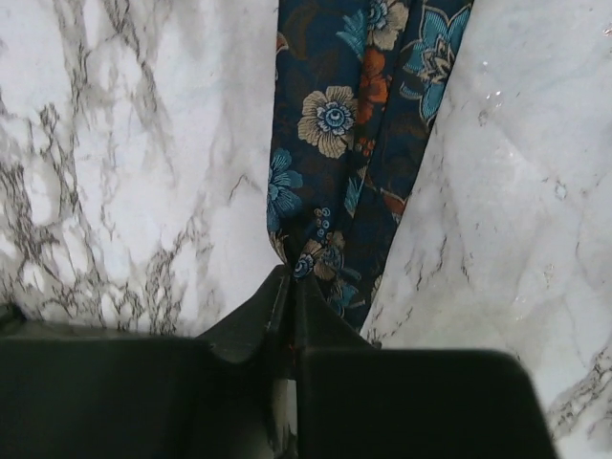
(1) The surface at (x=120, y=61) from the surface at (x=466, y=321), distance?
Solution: 20.1 cm
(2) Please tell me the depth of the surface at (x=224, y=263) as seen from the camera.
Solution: 19.3 cm
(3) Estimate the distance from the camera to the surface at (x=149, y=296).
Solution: 21.0 cm
